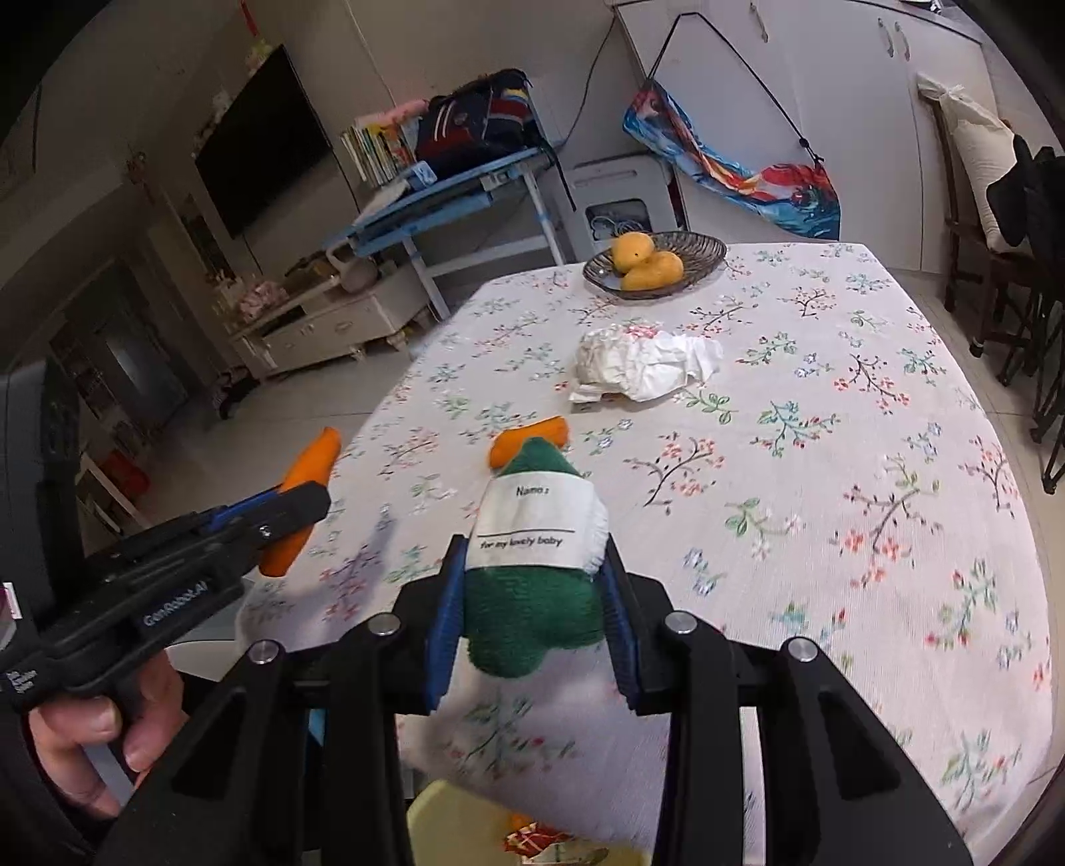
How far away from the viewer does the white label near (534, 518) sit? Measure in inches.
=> 4.2in
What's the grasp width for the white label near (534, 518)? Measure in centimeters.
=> 3.2cm
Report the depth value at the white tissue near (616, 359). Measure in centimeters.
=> 24.8cm
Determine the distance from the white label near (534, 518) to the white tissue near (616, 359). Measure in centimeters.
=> 16.8cm
